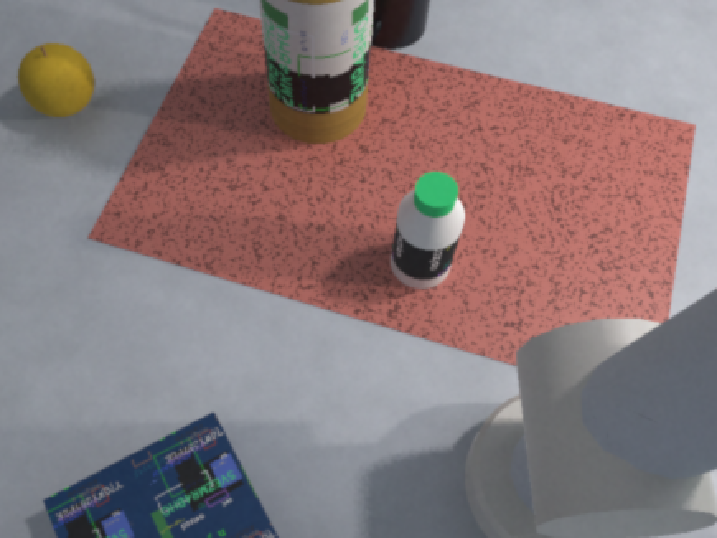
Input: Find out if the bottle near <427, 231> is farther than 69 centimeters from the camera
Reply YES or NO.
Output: NO
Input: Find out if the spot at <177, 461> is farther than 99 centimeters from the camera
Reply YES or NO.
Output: NO
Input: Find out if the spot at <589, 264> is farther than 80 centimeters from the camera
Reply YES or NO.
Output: NO
